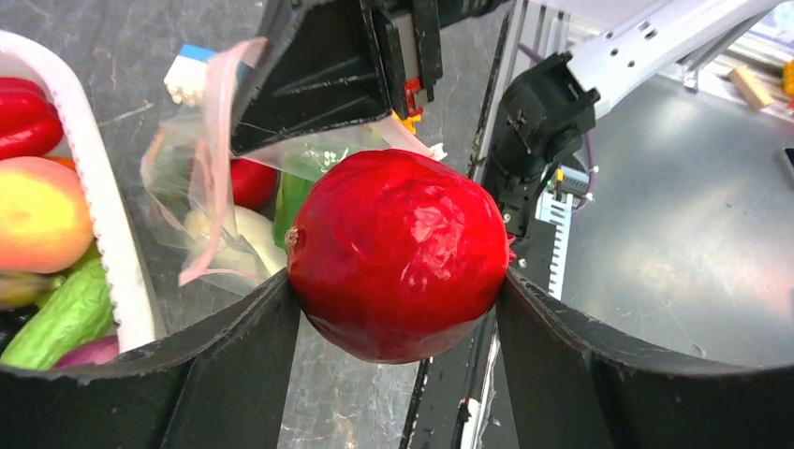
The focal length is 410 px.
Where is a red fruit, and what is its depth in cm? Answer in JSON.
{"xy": [398, 259], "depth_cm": 10.9}
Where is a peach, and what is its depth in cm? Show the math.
Location: (45, 220)
Opposite edges: (46, 159), (46, 272)
Apparent size = 272 - 159 = 113 px
Real size ≈ 7.5 cm
Depth = focal length · real size / apparent size = 410 · 7.5 / 113 = 27.2 cm
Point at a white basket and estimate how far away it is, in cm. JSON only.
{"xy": [28, 61], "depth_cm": 28.9}
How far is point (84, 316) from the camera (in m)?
0.281
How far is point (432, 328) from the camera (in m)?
0.116
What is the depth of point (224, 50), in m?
0.500
